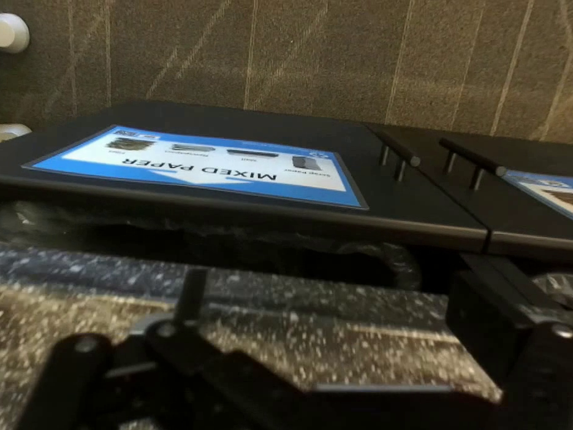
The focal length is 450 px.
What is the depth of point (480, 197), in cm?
43.8
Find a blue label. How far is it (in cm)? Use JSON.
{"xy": [271, 170], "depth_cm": 45.0}
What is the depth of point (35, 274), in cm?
19.1
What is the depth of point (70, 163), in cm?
40.3
